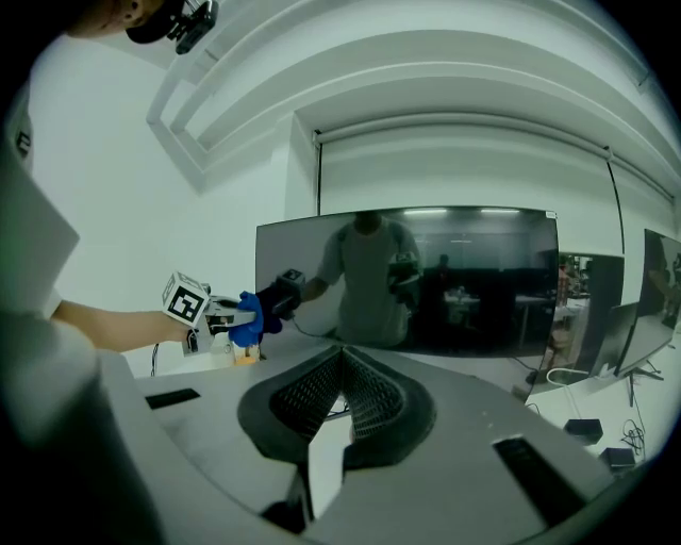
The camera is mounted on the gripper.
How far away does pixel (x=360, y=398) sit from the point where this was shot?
7.9cm from the camera.
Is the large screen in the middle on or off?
It looks switched off, with a dark screen reflecting the room.
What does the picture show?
A fisheye view past a gripper's dark textured fingers shows a person's arm with a second gripper device, with a large dark screen and white walls behind.
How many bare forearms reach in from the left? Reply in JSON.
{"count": 1}
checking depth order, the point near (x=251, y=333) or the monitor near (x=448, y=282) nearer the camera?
The monitor is closest.
